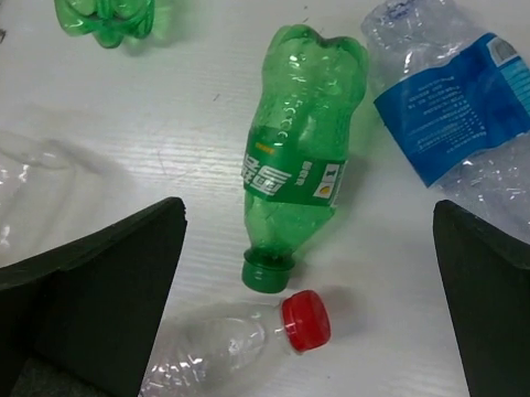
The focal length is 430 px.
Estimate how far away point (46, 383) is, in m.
0.08
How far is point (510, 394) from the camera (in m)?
0.09
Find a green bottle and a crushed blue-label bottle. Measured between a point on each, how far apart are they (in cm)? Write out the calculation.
Green bottle: pixel (296, 139), depth ≈ 23.3 cm
Crushed blue-label bottle: pixel (468, 113), depth ≈ 24.0 cm
Difference across the image ≈ 9.6 cm
Depth difference = 24.0 - 23.3 = 0.7 cm
Total distance = √(difference across the image² + depth difference²) = √(9.6² + 0.7²) = 9.6 cm
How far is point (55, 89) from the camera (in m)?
0.33
